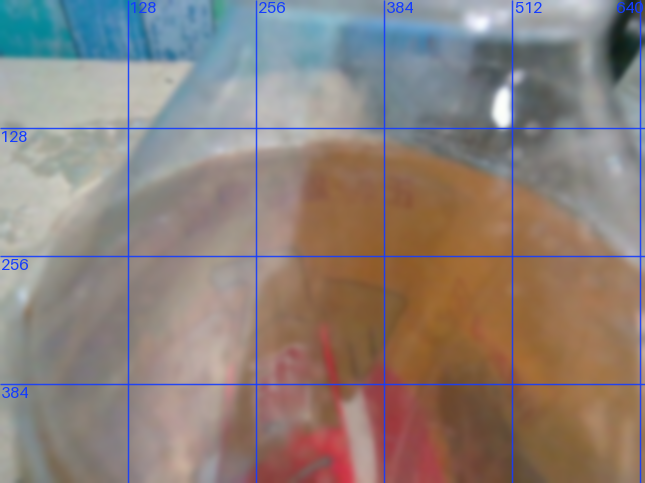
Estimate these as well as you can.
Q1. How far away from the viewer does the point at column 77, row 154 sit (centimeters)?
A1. 28.9

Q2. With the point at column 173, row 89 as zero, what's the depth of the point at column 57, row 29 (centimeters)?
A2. 6.0

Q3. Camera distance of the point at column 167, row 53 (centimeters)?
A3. 49.4

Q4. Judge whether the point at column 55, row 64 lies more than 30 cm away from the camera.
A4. yep

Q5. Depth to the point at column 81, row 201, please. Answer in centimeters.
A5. 25.2

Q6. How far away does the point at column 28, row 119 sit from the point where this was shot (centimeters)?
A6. 31.9

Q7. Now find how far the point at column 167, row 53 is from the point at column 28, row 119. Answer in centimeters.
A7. 22.7

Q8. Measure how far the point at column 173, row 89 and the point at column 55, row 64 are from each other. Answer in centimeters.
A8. 13.3

